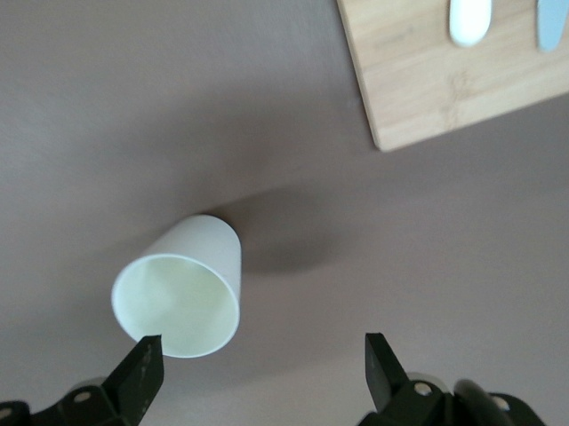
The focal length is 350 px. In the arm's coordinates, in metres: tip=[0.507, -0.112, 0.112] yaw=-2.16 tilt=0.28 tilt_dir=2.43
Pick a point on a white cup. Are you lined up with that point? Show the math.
White cup: pixel (179, 293)
Spot straight below the gripper: (276, 232)
Offset right in the picture ~ -0.071 m
Offset up in the picture ~ -0.034 m
Picture right, in the arm's axes = (cos(yaw), sin(yaw)) = (cos(-2.16), sin(-2.16)) = (-0.556, -0.831)
Picture up, in the arm's axes = (-sin(yaw), cos(yaw)) = (0.831, -0.556)
Move = offset right * picture right + offset up * picture up = -0.071 * (-0.556, -0.831) + (-0.034) * (0.831, -0.556) = (0.011, 0.078) m
Goal = tip + move = (0.507, -0.112) + (0.011, 0.078) = (0.518, -0.034) m
Length of the move = sqrt(0.011**2 + 0.078**2) = 0.079 m
Lined up (within 0.02 m)? 0.079 >= 0.02, so no
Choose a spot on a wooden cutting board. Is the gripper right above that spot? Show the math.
Wooden cutting board: pixel (428, 88)
Spot straight below the gripper: (276, 232)
Offset right in the picture ~ 0.099 m
Offset up in the picture ~ 0.107 m
Picture right, in the arm's axes = (cos(yaw), sin(yaw)) = (cos(-2.16), sin(-2.16)) = (-0.556, -0.831)
Picture up, in the arm's axes = (-sin(yaw), cos(yaw)) = (0.831, -0.556)
Move = offset right * picture right + offset up * picture up = 0.099 * (-0.556, -0.831) + 0.107 * (0.831, -0.556) = (0.034, -0.142) m
Goal = tip + move = (0.507, -0.112) + (0.034, -0.142) = (0.541, -0.254) m
Length of the move = sqrt(0.034**2 + (-0.142)**2) = 0.146 m
Lined up (within 0.02 m)? 0.146 >= 0.02, so no
